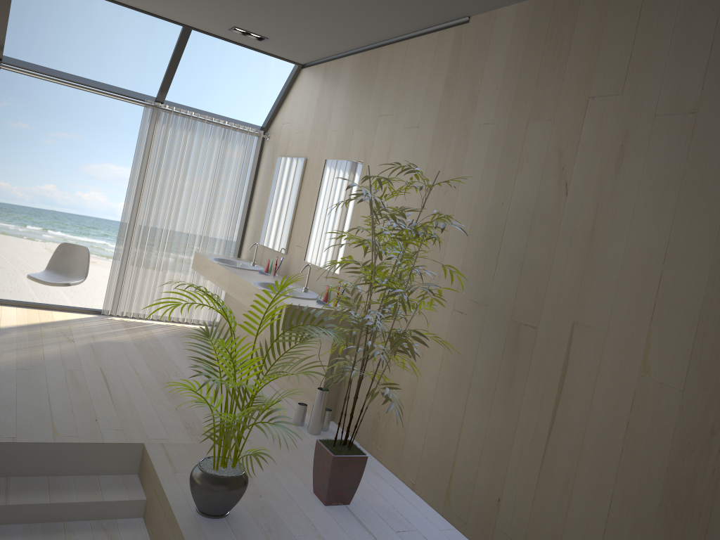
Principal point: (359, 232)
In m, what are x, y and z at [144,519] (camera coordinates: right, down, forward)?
(-1.06, 1.41, 3.07)

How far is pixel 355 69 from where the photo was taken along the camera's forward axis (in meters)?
5.00

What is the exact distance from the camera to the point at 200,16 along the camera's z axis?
505cm

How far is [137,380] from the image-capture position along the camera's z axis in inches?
170

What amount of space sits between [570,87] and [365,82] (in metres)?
2.11

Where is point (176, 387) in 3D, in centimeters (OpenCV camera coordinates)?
(-128, 108, 436)

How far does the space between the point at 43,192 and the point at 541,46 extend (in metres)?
14.4

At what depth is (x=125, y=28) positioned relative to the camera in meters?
15.1

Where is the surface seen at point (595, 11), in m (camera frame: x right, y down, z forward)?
(1.11, -1.04, 2.92)

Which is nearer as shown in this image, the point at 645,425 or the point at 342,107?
the point at 645,425

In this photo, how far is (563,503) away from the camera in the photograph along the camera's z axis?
8.54 feet

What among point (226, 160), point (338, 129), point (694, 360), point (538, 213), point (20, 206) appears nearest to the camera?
point (694, 360)

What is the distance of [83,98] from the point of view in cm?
1493

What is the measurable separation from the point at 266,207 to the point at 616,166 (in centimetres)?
405

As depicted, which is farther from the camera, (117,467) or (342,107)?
(342,107)

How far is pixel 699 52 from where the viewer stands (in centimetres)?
243

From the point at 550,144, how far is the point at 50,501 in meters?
2.90

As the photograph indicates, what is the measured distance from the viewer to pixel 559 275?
9.30ft

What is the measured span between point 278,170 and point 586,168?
3.67 metres

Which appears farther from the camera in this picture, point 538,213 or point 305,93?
point 305,93

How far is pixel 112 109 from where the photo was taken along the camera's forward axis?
49.9 ft

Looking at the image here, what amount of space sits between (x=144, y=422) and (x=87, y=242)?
12.9 m

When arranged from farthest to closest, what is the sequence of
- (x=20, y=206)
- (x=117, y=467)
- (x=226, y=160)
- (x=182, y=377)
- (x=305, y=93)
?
1. (x=20, y=206)
2. (x=226, y=160)
3. (x=305, y=93)
4. (x=182, y=377)
5. (x=117, y=467)
